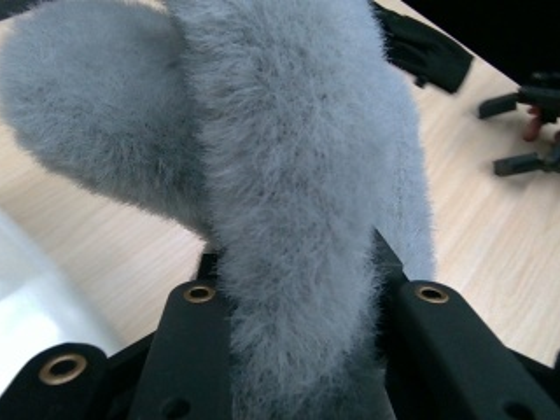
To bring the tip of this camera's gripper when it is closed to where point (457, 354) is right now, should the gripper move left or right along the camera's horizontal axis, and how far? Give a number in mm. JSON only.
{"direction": "right", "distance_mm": 23}

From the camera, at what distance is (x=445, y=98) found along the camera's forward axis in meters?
0.479

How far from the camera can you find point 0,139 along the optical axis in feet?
0.980

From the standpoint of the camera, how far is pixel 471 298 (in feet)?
1.140

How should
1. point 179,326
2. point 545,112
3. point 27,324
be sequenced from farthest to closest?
point 545,112 > point 27,324 > point 179,326

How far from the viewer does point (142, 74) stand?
87 millimetres

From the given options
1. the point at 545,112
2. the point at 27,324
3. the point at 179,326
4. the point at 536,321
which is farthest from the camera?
the point at 545,112

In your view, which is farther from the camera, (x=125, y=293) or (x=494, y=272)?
(x=494, y=272)

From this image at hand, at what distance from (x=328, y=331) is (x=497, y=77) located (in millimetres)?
574

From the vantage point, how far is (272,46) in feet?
0.229

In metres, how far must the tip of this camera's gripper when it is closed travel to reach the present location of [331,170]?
0.044

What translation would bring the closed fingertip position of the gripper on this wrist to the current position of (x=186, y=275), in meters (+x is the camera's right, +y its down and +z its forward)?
(-0.075, 0.043, 0.174)

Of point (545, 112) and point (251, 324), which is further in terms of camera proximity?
point (545, 112)

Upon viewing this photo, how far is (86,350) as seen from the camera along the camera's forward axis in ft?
0.200

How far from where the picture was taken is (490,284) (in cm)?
36.0

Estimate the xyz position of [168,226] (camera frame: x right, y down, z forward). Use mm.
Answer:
(-90, 13, 303)

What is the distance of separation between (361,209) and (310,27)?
0.120 feet

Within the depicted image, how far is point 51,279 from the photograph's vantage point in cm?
26.0

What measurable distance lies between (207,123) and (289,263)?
0.031 meters

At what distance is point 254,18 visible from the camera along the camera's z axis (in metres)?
0.069

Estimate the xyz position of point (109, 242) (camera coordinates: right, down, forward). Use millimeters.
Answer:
(-131, 25, 284)

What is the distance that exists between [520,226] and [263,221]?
1.374ft

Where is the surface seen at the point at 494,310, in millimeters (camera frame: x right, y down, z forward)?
(191, 90, 348)

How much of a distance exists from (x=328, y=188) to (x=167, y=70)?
48 mm

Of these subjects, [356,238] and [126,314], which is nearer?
[356,238]

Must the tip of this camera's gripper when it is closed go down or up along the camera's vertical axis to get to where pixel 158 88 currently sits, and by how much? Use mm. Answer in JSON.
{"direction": "up", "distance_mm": 36}
